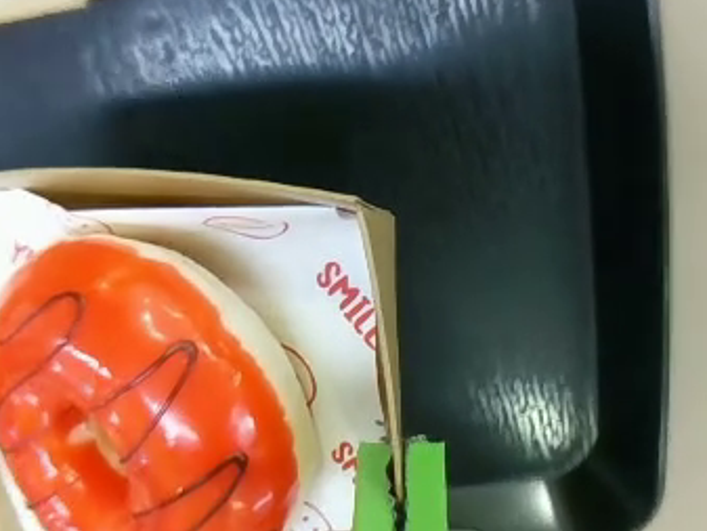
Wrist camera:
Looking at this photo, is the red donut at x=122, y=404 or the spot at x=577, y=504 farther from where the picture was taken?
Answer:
the spot at x=577, y=504
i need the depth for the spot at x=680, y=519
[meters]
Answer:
0.274 meters
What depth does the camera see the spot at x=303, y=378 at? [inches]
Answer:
6.2 inches
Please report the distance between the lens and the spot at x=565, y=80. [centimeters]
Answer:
21.9 centimeters
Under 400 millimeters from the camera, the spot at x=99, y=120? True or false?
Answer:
true
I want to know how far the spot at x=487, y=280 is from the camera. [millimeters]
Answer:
245 millimeters
